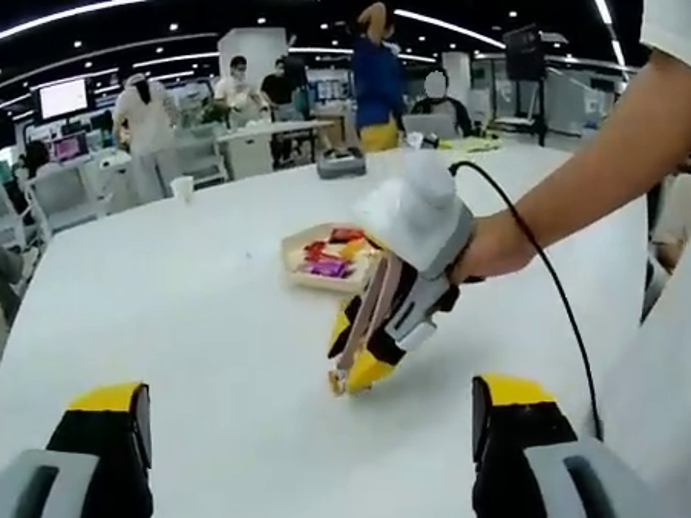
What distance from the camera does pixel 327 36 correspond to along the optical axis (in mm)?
5183

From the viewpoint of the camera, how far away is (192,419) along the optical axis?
0.265 metres

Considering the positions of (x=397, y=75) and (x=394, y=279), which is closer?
(x=394, y=279)

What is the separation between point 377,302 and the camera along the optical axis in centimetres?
27.4

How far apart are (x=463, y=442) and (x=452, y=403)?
45 mm

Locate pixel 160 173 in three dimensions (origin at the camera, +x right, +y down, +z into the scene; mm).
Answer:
(-1333, -605, 2017)

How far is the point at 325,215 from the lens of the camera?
0.735m

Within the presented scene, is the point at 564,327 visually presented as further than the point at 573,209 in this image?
Yes

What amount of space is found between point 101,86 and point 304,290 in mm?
6586

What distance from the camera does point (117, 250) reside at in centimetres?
60.7

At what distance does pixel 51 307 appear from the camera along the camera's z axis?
0.401 m

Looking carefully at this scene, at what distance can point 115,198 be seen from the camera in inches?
80.53

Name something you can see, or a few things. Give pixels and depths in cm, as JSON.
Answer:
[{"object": "candy", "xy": [336, 382], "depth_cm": 31.1}, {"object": "container", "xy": [294, 267], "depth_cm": 49.4}]

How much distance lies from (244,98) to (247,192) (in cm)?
329.2

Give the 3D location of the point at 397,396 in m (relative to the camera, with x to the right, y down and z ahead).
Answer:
(0.054, 0.135, 0.298)

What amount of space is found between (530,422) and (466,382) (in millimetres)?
254

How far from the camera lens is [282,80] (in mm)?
3750

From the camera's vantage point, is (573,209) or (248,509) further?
(573,209)
